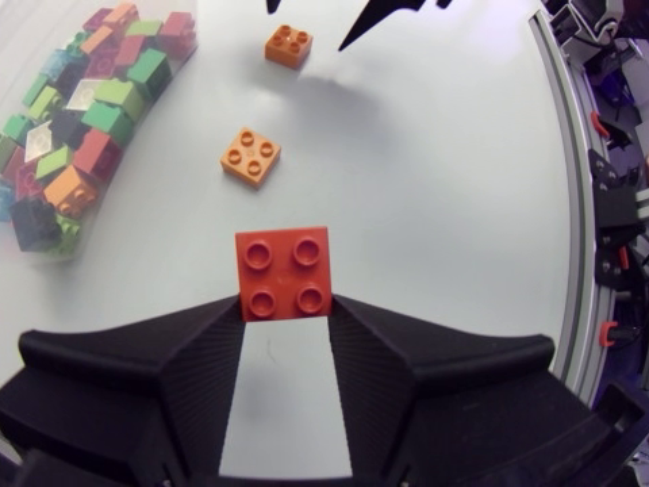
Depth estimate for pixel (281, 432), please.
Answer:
198mm or so.
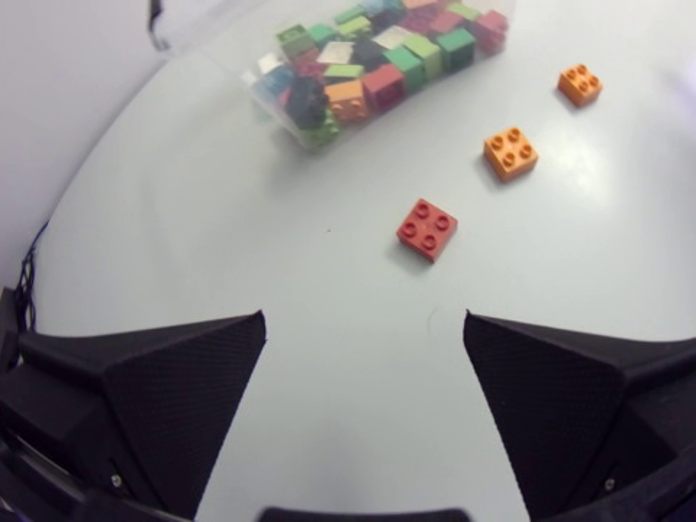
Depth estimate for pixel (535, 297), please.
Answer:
202mm or so.
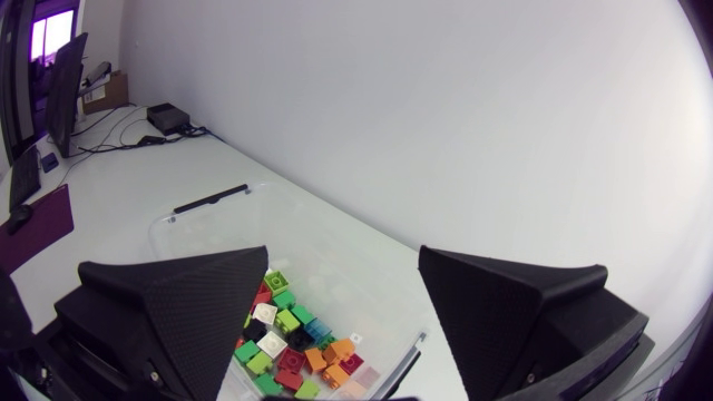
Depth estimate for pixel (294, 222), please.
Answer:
325mm or so.
